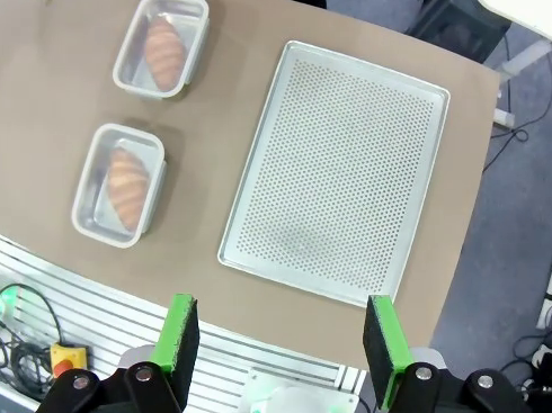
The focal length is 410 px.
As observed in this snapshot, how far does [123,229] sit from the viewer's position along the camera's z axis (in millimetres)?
690

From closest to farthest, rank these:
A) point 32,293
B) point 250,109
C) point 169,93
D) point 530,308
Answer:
point 169,93 → point 250,109 → point 32,293 → point 530,308

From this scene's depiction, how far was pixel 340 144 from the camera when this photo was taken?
682 mm

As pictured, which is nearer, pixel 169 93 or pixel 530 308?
pixel 169 93

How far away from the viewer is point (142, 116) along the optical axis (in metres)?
0.697

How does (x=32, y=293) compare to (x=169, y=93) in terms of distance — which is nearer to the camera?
(x=169, y=93)

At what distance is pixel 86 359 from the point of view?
2.744 feet

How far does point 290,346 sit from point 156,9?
2.148ft

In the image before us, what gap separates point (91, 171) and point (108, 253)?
0.152 m

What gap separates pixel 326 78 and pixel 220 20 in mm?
225

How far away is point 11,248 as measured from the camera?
0.849 m

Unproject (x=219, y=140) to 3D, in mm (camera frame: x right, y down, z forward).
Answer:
(-98, -114, 692)

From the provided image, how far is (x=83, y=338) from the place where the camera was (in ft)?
2.750

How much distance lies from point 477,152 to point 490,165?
1.013 m

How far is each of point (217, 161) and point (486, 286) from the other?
4.430 ft

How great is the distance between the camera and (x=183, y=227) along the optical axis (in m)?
0.691

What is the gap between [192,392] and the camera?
0.824 m

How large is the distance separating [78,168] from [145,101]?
0.179 m

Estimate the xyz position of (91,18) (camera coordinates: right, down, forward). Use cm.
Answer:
(-37.4, -37.7, 70.6)

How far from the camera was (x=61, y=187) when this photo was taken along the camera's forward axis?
2.301 ft

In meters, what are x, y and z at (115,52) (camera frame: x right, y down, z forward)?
(-0.309, -0.293, 0.702)

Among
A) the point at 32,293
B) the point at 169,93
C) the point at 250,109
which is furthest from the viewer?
the point at 32,293
